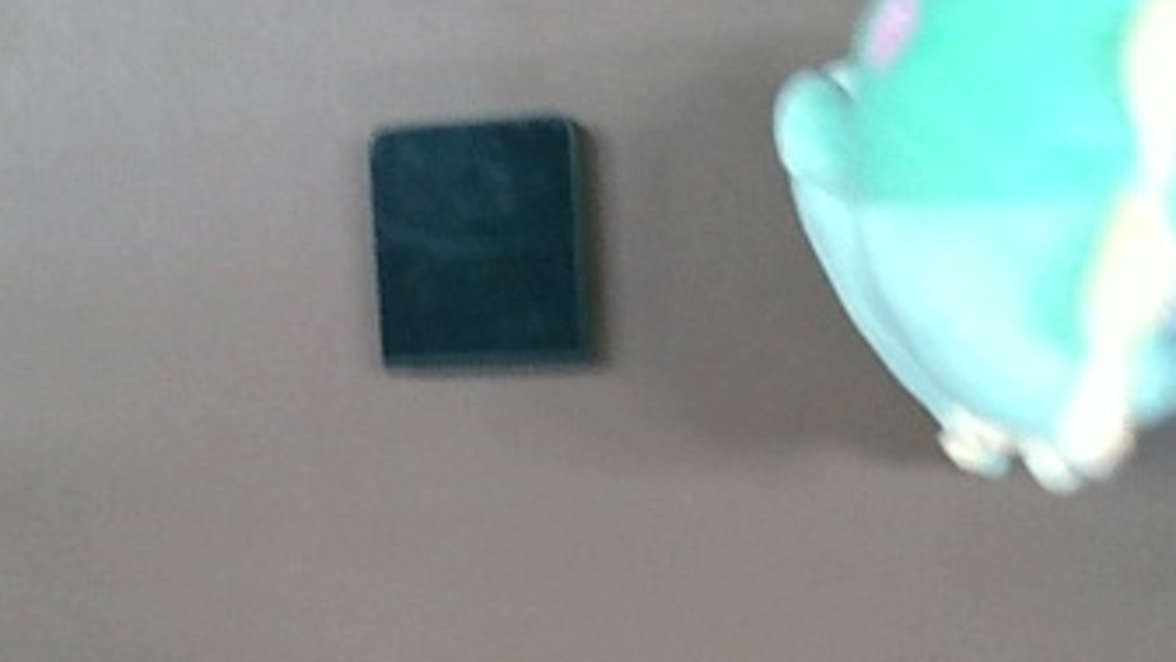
Input: How far into the scene is the phone at (x=484, y=239), counting from the camera?
(A) 113.0cm
(B) 28.9cm
(C) 71.7cm
(D) 45.5cm
Output: D
Input: Jaw opening for the phone at (x=484, y=239)?
(A) 2.4cm
(B) 4.2cm
(C) 7.4cm
Output: C
